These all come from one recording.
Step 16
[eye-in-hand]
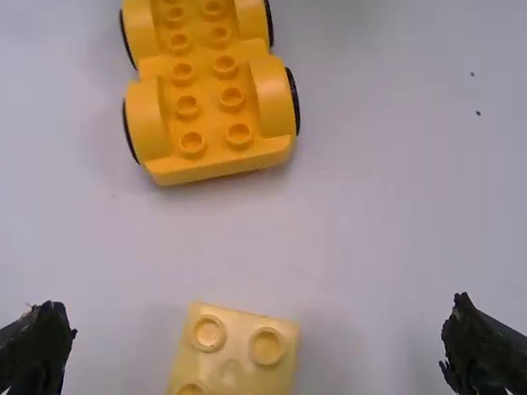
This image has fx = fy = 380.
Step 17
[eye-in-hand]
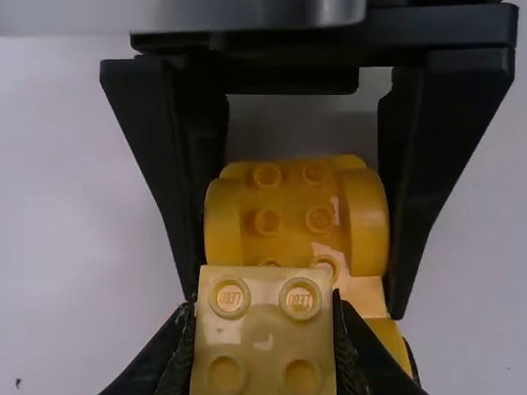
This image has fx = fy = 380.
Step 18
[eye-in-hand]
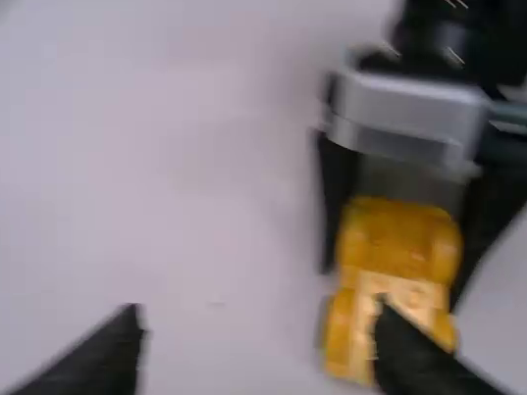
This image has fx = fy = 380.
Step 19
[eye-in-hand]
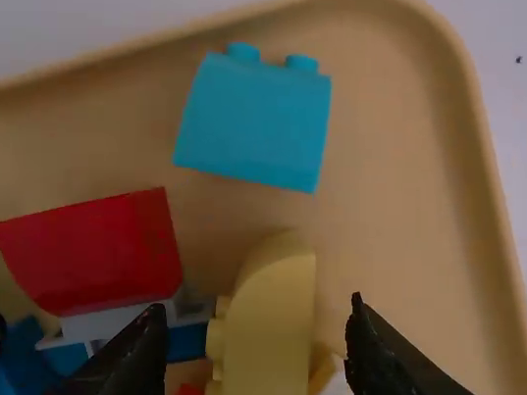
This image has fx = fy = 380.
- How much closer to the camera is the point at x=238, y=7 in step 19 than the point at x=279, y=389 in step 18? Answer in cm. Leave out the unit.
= 8.1
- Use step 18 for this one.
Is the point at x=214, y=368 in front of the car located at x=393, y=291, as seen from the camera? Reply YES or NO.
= NO
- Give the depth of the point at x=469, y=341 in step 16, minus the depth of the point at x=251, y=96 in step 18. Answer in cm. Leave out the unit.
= -18.7
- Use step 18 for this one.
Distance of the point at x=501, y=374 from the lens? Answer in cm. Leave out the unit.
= 18.3
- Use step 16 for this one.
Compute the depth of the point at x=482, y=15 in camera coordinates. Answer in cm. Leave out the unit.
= 18.0
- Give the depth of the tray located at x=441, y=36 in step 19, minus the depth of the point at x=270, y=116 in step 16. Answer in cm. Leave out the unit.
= -2.4
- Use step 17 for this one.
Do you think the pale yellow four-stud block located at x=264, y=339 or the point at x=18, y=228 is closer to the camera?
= pale yellow four-stud block located at x=264, y=339
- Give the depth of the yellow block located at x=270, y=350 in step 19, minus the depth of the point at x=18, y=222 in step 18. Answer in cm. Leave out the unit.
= -15.9
